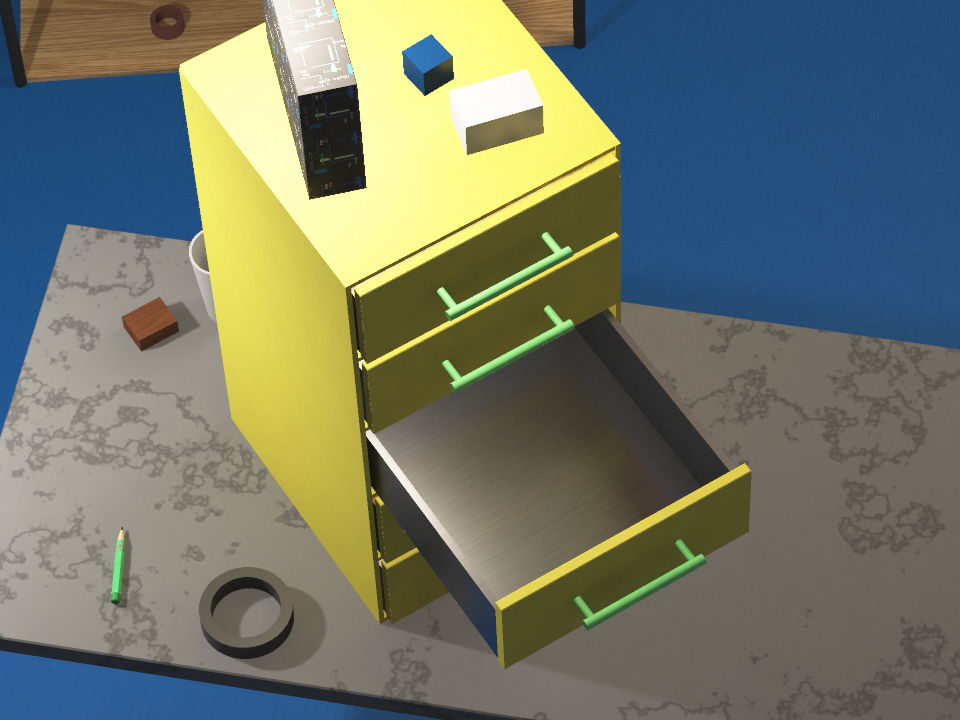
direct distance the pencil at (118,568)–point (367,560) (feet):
1
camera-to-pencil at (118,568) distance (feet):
14
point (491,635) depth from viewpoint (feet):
13
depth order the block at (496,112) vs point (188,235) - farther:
point (188,235)
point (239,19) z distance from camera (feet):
18
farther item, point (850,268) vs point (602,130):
point (850,268)
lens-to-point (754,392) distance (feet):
14
